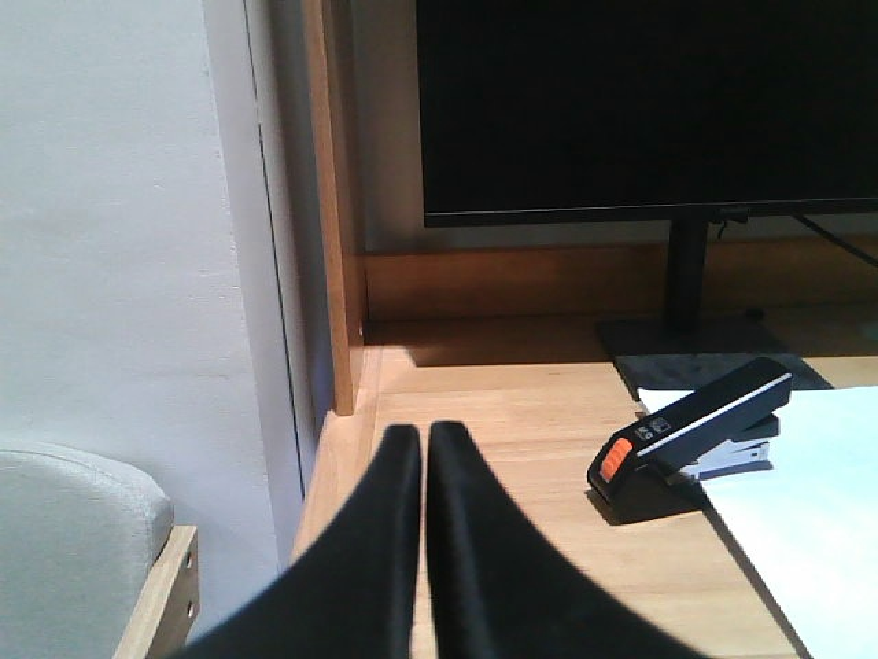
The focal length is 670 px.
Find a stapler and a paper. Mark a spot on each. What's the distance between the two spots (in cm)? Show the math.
Stapler: at (648, 472), depth ≈ 44.8 cm
Paper: at (803, 515), depth ≈ 43.5 cm
Offset across the image ≈ 9.7 cm
Depth offset = 44.8 - 43.5 = 1.3 cm
Total distance = sqrt(offset across the image^2 + depth offset^2) = sqrt(9.7^2 + 1.3^2) = 9.8 cm
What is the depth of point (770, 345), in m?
0.68
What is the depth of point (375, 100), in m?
0.73
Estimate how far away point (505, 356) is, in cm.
69.5
